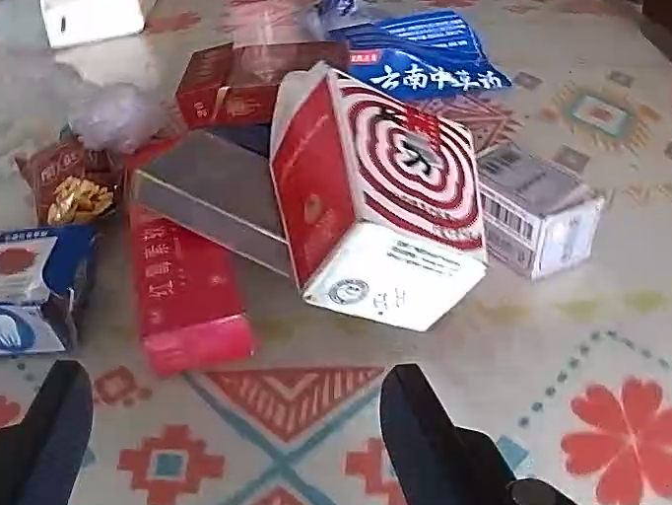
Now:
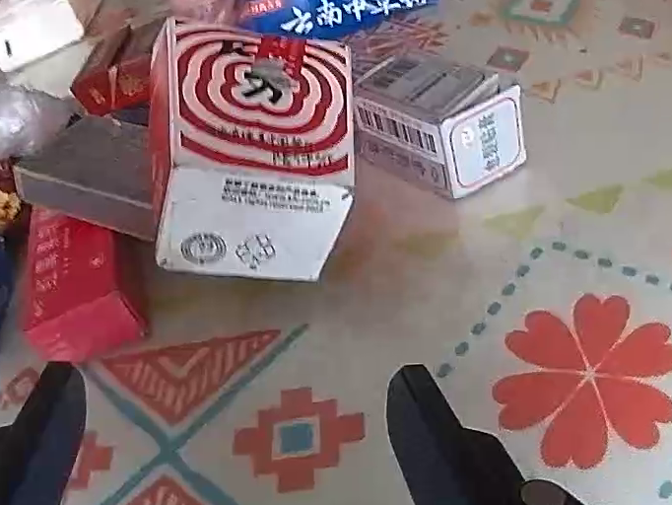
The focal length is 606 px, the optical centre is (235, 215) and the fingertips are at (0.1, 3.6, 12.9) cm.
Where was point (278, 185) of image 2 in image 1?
[434, 252]
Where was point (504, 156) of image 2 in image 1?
[576, 251]
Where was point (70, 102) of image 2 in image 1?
[171, 108]
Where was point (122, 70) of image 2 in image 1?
[233, 92]
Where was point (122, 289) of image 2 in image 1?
[248, 311]
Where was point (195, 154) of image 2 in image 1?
[376, 213]
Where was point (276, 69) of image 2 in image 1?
[423, 143]
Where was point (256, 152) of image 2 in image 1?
[419, 219]
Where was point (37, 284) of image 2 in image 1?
[150, 289]
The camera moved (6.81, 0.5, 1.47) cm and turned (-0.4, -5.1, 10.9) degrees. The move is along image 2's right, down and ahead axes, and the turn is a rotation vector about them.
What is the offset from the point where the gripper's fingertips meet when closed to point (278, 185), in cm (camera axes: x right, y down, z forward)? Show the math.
Match in image 1: (434, 252)
Lens distortion: small
Corrected for the turn = (434, 252) rotated by (0.4, 5.1, -10.9) degrees = (499, 204)
Disparity in x = 499 - 278 = 221 px
Pixels from centre = 499 - 235 = 264 px
Depth = (focal length * move right - pixels from centre * move ahead) / disparity = (606 * 6.81 - 264 * 1.47) / 221 = (4126.86 - 388.08) / 221 = 3738.78 / 221 = 16.9 cm
Right of the camera = (x - centre x) * depth / focal length = (278 - 235) * 16.9 / 606 = 1.2 cm
Down from the camera = (y - centre y) * depth / focal length = (185 - 215) * 16.9 / 606 = -0.8 cm
Offset = (right, down, depth) - fingertips = (1.2, -0.8, 16.9) - (0.1, 3.6, 12.9) = (1.1, -4.4, 4.0) cm
Between the fingers? no
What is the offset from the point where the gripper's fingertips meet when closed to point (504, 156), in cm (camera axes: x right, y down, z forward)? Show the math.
Match in image 1: (576, 251)
Lens distortion: too large to triangulate
Estimated depth: about 19.7 cm
Right of the camera: about 9.4 cm
Down from the camera: about -2.1 cm
Offset = (right, down, depth) - fingertips = (9.4, -2.1, 19.7) - (0.1, 3.6, 12.9) = (9.3, -5.7, 6.8) cm
Between the fingers? no
